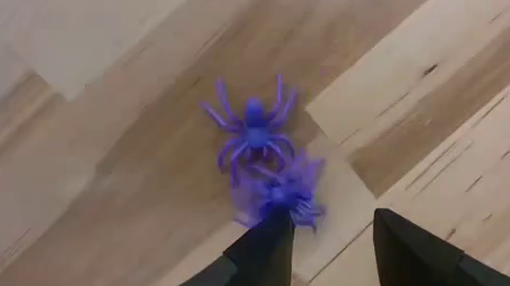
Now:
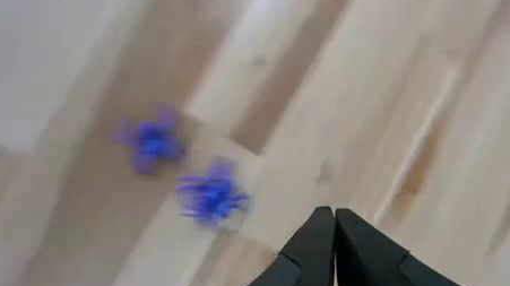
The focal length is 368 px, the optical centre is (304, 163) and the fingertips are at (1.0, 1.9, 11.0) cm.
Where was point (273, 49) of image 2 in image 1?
[459, 55]
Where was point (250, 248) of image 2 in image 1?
out of view
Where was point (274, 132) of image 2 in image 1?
[404, 175]
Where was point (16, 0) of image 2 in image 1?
out of view
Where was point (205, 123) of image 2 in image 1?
[325, 135]
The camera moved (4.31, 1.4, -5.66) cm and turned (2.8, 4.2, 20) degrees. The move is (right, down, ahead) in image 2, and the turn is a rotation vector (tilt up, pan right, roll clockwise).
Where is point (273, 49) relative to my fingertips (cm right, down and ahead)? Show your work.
Same point in image 1: (459, 55)
Lens distortion: small
Without the rotation = (459, 55) rotated by (-2.8, -4.2, -20) degrees = (386, 36)
Shift in x = 386 - 273 = 113 px
Pixels from centre = 386 - 304 = 82 px
Depth = (focal length · move right - pixels from centre · move ahead) / shift = (368 · 4.31 - 82 · (-5.66)) / 113 = (1586.08 - (-464.12)) / 113 = 2050.2 / 113 = 18.1 cm
Right of the camera = (x - centre x) · depth / focal length = (273 - 304) · 18.1 / 368 = -1.5 cm
Down from the camera = (y - centre y) · depth / focal length = (49 - 163) · 18.1 / 368 = -5.6 cm
From the fingertips = (right, down, depth) - fingertips = (-1.5, -5.6, 18.1) - (1.0, 1.9, 11.0) = (-2.5, -7.5, 7.1) cm
Would the fingertips close on that exact spot? no
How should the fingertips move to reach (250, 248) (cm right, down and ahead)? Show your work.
Same point in image 1: out of view, so can't triangulate
Estimated depth ≈ 19.5 cm
Right of the camera = (x - centre x) · depth / focal length = (250 - 304) · 19.5 / 368 = -2.9 cm
Down from the camera = (y - centre y) · depth / focal length = (248 - 163) · 19.5 / 368 = 4.5 cm
From the fingertips = (right, down, depth) - fingertips = (-2.9, 4.5, 19.5) - (1.0, 1.9, 11.0) = (-3.9, 2.6, 8.5) cm
Would the fingertips close on that exact spot? no
